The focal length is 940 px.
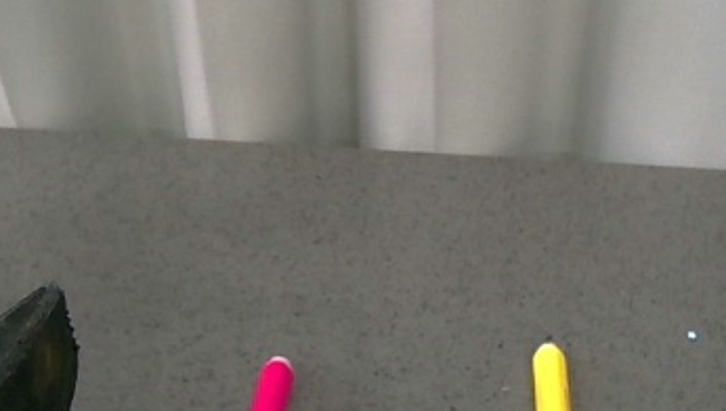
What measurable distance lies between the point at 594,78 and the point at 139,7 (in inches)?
13.57

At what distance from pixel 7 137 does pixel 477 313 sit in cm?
40.6

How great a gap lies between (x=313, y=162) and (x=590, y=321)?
24.3 centimetres

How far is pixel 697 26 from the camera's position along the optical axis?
2.013ft

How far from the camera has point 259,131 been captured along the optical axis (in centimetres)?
72.2

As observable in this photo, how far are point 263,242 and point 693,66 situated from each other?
0.315 meters

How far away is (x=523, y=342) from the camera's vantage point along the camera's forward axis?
52.8cm

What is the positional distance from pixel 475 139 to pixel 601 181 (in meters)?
0.097

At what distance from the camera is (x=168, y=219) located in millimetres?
634

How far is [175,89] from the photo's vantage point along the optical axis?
720mm

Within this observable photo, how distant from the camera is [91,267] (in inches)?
23.30

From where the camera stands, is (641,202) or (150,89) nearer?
(641,202)

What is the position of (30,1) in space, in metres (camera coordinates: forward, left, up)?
(0.676, 0.245, 0.151)

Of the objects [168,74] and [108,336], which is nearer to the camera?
[108,336]

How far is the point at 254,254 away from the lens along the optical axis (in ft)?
1.966

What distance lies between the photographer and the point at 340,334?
1.757 feet

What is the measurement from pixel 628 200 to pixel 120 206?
0.349m

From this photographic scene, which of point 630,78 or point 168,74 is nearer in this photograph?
point 630,78

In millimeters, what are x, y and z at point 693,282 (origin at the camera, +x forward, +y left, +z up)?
(566, -199, -45)

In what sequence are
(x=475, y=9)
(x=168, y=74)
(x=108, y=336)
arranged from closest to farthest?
(x=108, y=336), (x=475, y=9), (x=168, y=74)

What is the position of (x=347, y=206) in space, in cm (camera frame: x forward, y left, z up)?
(64.2, 1.1, 0.0)

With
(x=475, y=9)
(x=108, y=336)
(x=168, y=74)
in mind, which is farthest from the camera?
(x=168, y=74)

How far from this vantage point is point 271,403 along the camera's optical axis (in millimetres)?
474
